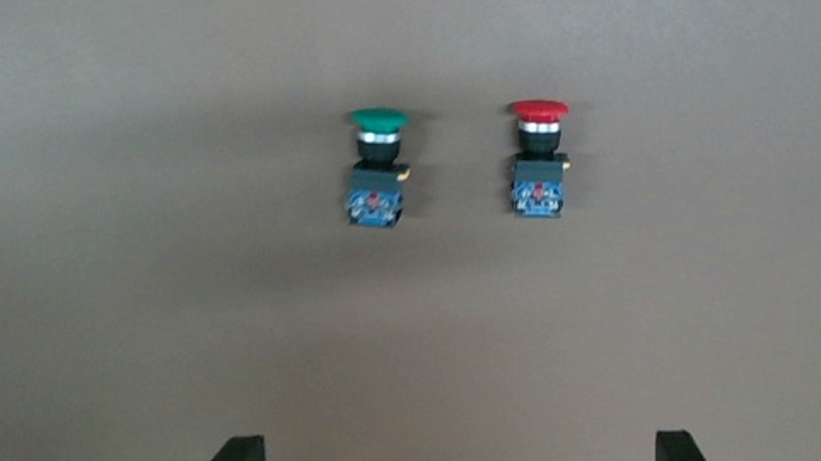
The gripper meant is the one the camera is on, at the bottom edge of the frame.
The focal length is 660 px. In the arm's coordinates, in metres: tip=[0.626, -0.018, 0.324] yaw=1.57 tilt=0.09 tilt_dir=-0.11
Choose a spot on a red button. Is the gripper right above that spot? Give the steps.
Red button: pixel (536, 159)
Going straight down, the gripper lands at: (490, 192)
Error right in the image ≈ 0.032 m
Error up in the image ≈ 0.028 m
Image right, in the arm's axes = (cos(yaw), sin(yaw)) = (cos(1.57), sin(1.57)) = (0.001, 1.000)
Image up, in the arm's axes = (-sin(yaw), cos(yaw)) = (-1.000, 0.001)
Move = error right × image right + error up × image up = 0.032 × (0.001, 1.000) + 0.028 × (-1.000, 0.001) = (-0.028, 0.032) m
New position = tip + move = (0.626, -0.018) + (-0.028, 0.032) = (0.598, 0.014) m
Distance to move = √((-0.028)² + 0.032²) = 0.043 m
Lined up (within 0.02 m)? 0.043 ≥ 0.02, so no
